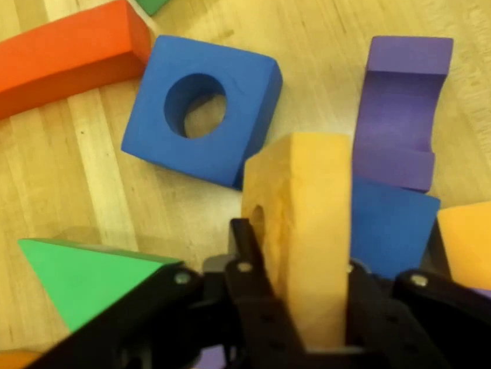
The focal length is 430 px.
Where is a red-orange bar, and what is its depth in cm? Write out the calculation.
Location: (49, 62)
Edge pixels: (37, 27), (59, 100)
Size in the image = sqrt((59 - 37)**2 + (100 - 27)**2) = 76 px
Physical size ~ 5.1 cm
Depth = focal length * physical size / size in the image = 430 * 5.1 / 76 = 28.9 cm
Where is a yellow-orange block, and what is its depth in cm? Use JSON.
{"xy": [319, 236], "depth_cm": 11.2}
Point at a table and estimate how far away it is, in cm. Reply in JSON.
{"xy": [13, 190], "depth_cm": 33.2}
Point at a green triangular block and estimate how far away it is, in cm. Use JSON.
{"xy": [94, 280], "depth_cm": 26.5}
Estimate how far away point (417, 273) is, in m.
0.122
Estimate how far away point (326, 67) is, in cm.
26.2
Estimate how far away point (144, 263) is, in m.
0.254
